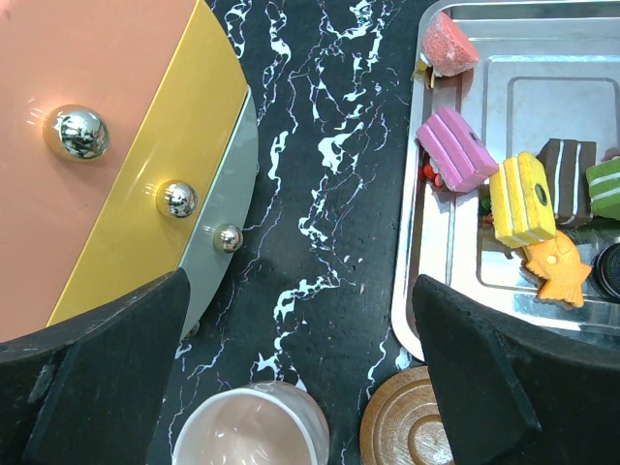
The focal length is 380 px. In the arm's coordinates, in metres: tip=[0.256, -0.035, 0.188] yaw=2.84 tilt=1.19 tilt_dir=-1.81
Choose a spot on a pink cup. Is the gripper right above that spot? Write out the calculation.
Pink cup: at (252, 426)
Going straight down, the gripper lands at: (336, 322)
Offset right in the image ≈ -0.066 m
Offset up in the image ≈ -0.079 m
Image right, in the arm's axes = (cos(yaw), sin(yaw)) = (cos(2.84), sin(2.84)) = (-0.955, 0.297)
Image up, in the arm's axes = (-sin(yaw), cos(yaw)) = (-0.297, -0.955)
Move = offset right × image right + offset up × image up = -0.066 × (-0.955, 0.297) + (-0.079) × (-0.297, -0.955) = (0.086, 0.056) m
New position = tip + move = (0.256, -0.035) + (0.086, 0.056) = (0.342, 0.021) m
Length of the move = √(0.086² + 0.056²) = 0.103 m
Lined up (within 0.02 m)? 0.103 ≥ 0.02, so no
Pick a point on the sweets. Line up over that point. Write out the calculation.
Sweets: at (521, 199)
Going straight down, the gripper lands at: (336, 322)
Offset right in the image ≈ 0.141 m
Offset up in the image ≈ 0.082 m
Image right, in the arm's axes = (cos(yaw), sin(yaw)) = (cos(2.84), sin(2.84)) = (-0.955, 0.297)
Image up, in the arm's axes = (-sin(yaw), cos(yaw)) = (-0.297, -0.955)
Move = offset right × image right + offset up × image up = 0.141 × (-0.955, 0.297) + 0.082 × (-0.297, -0.955) = (-0.159, -0.036) m
New position = tip + move = (0.256, -0.035) + (-0.159, -0.036) = (0.097, -0.071) m
Length of the move = √((-0.159)² + (-0.036)²) = 0.163 m
Lined up already (within 0.02 m)? 0.163 ≥ 0.02, so no
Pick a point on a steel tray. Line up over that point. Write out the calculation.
Steel tray: at (542, 97)
Going straight down, the gripper lands at: (336, 322)
Offset right in the image ≈ 0.190 m
Offset up in the image ≈ 0.192 m
Image right, in the arm's axes = (cos(yaw), sin(yaw)) = (cos(2.84), sin(2.84)) = (-0.955, 0.297)
Image up, in the arm's axes = (-sin(yaw), cos(yaw)) = (-0.297, -0.955)
Move = offset right × image right + offset up × image up = 0.190 × (-0.955, 0.297) + 0.192 × (-0.297, -0.955) = (-0.238, -0.127) m
New position = tip + move = (0.256, -0.035) + (-0.238, -0.127) = (0.018, -0.162) m
Length of the move = √((-0.238)² + (-0.127)²) = 0.270 m
Lined up already (within 0.02 m)? 0.270 ≥ 0.02, so no
